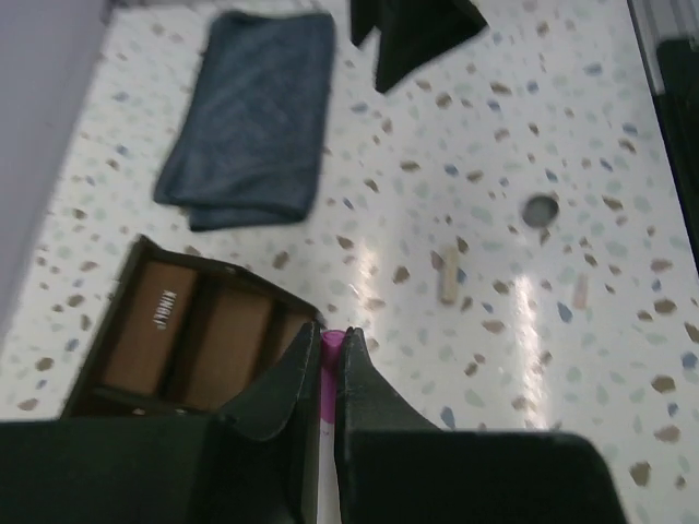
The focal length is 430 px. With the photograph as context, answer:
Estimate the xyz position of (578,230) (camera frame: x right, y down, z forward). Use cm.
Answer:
(22.2, -3.4, 42.3)

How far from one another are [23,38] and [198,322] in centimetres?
47.5

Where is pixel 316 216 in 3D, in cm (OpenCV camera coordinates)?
(-4.4, -5.3, 46.8)

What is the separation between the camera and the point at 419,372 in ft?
1.294

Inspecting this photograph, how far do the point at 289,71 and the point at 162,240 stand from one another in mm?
262

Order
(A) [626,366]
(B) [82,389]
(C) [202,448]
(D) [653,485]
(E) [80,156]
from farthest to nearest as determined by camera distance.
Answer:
(E) [80,156], (A) [626,366], (D) [653,485], (B) [82,389], (C) [202,448]

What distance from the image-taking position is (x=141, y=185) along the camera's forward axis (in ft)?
1.692

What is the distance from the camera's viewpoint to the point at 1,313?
477 mm

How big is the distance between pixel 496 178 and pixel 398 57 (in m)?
0.232

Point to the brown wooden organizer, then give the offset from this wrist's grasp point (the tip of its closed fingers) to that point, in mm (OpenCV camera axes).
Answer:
[187,340], offset (-121, 33, 176)

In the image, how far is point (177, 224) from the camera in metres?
0.488

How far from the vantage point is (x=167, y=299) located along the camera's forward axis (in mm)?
310

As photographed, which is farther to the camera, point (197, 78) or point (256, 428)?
point (197, 78)

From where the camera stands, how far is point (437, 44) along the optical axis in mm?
258

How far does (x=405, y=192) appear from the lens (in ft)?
1.524

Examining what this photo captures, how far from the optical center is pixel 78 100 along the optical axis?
1.920ft

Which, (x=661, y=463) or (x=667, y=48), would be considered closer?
(x=661, y=463)

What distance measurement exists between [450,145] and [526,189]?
3.83 inches
